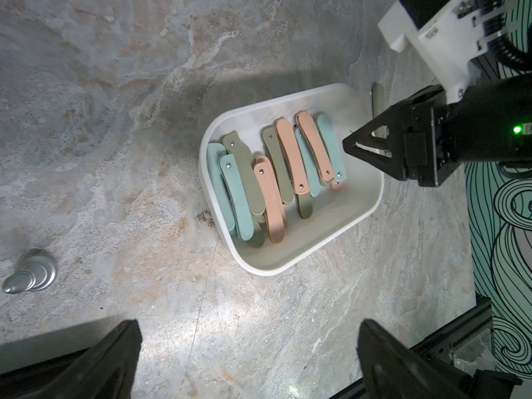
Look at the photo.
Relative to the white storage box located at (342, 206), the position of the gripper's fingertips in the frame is lower.
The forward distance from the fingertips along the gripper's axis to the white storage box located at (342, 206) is 22.8 centimeters.
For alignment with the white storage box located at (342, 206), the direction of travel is right.
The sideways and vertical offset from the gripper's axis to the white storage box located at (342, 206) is 14.1 centimeters to the right and 6.5 centimeters down.
